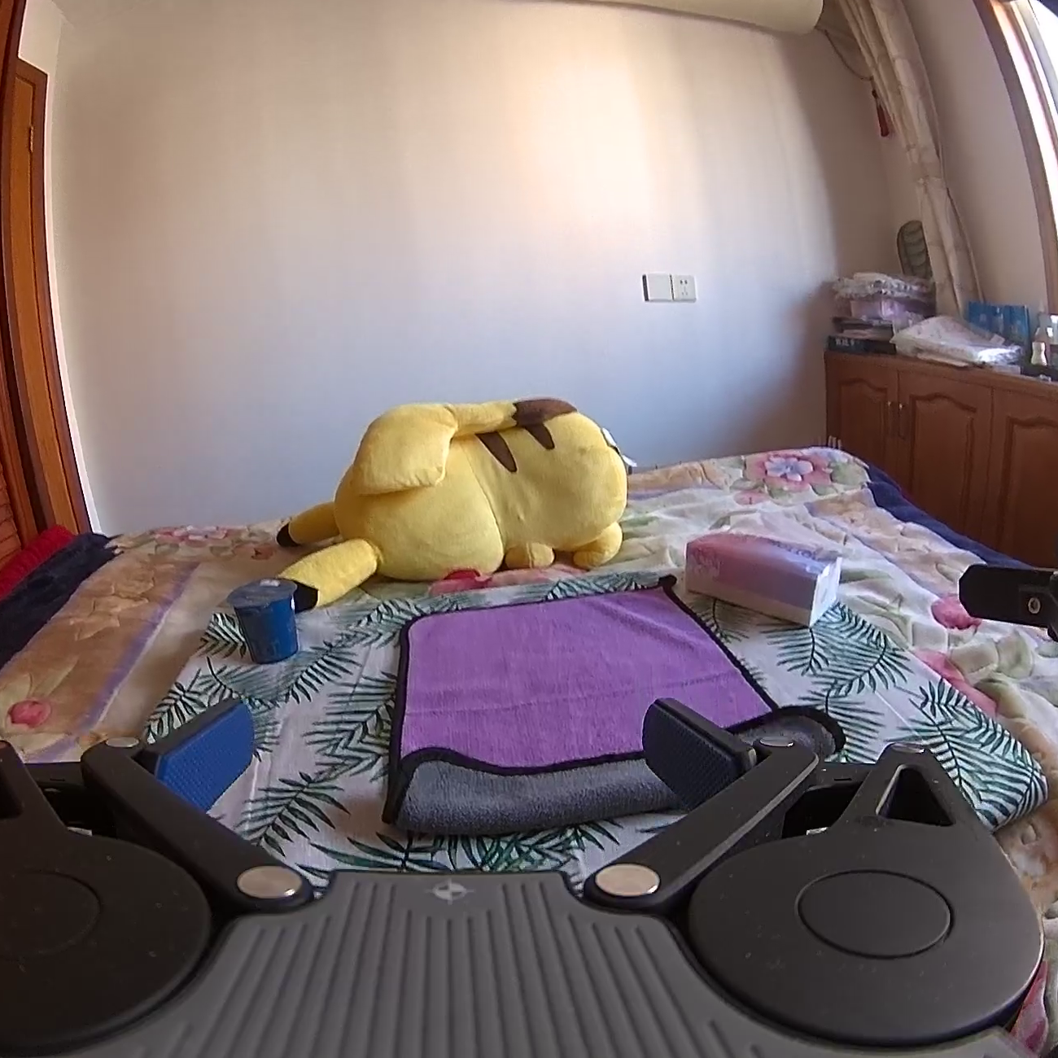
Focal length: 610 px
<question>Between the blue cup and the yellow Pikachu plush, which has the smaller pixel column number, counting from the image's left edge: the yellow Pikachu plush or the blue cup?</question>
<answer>the blue cup</answer>
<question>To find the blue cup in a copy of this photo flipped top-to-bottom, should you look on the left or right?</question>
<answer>left</answer>
